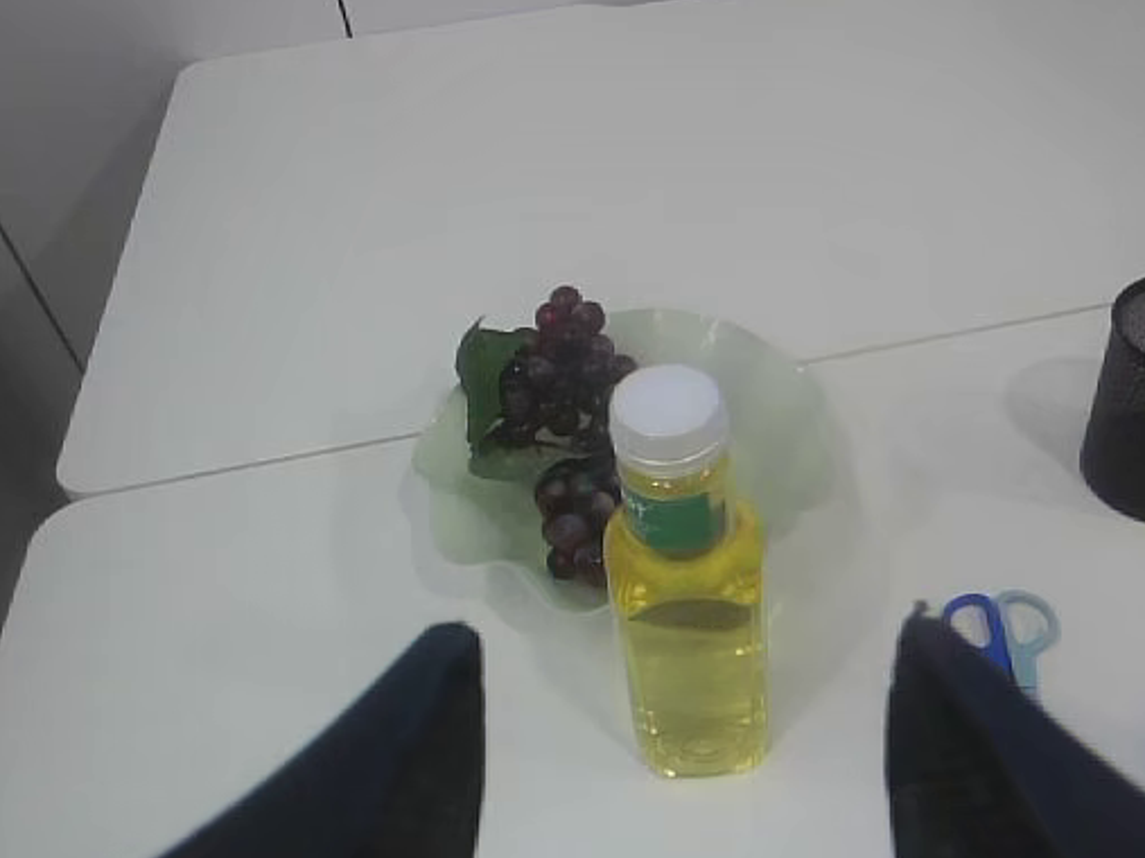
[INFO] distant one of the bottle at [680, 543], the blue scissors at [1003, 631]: The blue scissors
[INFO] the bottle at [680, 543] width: 5.7 cm
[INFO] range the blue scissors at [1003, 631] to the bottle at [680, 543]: 21.4 cm
